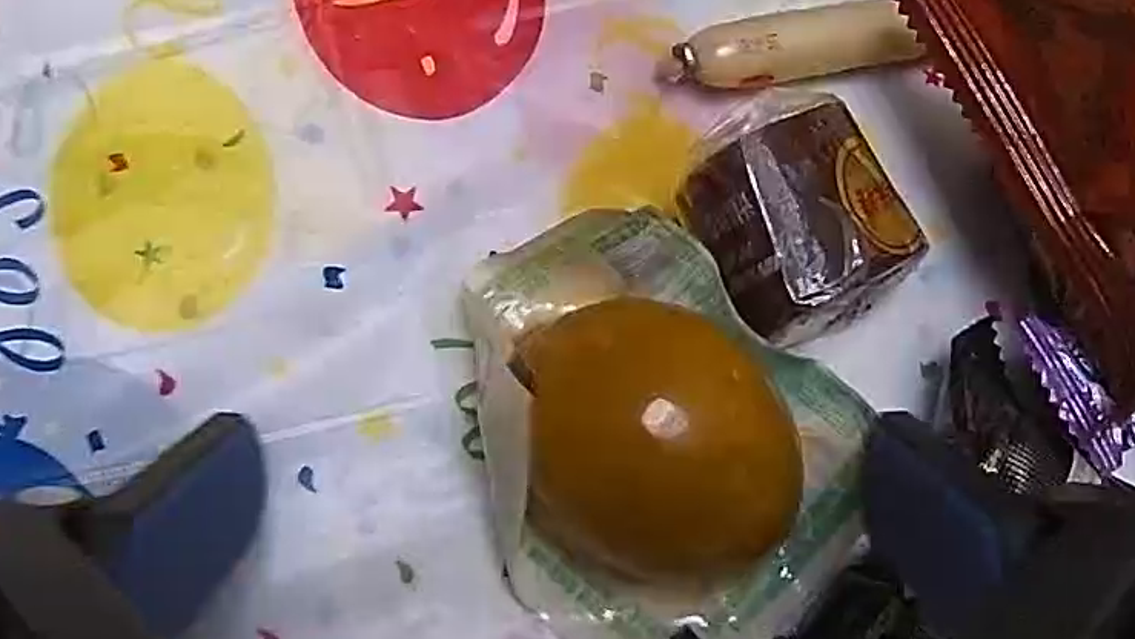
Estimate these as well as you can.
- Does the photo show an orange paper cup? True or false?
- false
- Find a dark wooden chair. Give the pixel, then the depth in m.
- I don't see the dark wooden chair anywhere in the frame.
